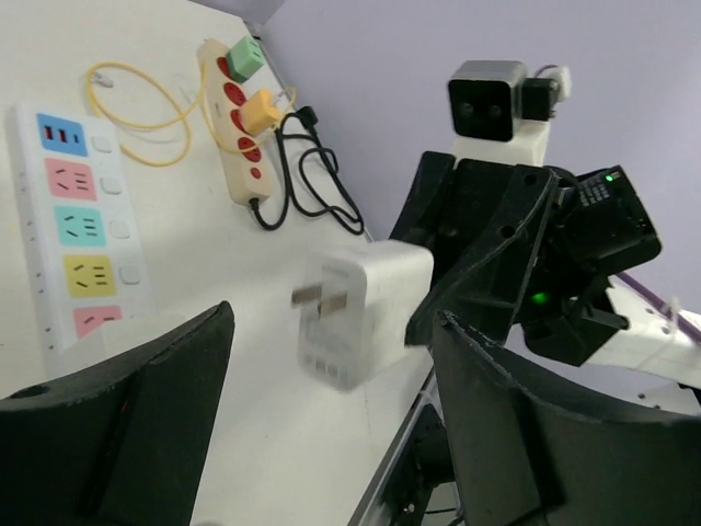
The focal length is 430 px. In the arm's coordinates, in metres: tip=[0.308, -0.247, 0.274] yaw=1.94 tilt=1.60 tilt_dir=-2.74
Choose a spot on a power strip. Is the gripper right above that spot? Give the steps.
Power strip: pixel (71, 230)
Spot straight below the gripper: (44, 465)
Gap right in the picture ≈ -0.063 m (measured parallel to the ground, though from here the point appears right of the landing spot)
Gap up in the picture ≈ 0.150 m
Picture right, in the arm's axes = (cos(yaw), sin(yaw)) = (cos(1.94), sin(1.94)) = (-0.361, 0.933)
Picture up, in the arm's axes = (-sin(yaw), cos(yaw)) = (-0.933, -0.361)
Move = gap right × picture right + gap up × picture up = -0.063 × (-0.361, 0.933) + 0.150 × (-0.933, -0.361) = (-0.117, -0.113) m
Goal = tip + move = (0.308, -0.247) + (-0.117, -0.113) = (0.191, -0.360) m
Distance to move = √((-0.117)² + (-0.113)²) = 0.163 m
Lined up (within 0.02 m)? 0.163 ≥ 0.02, so no
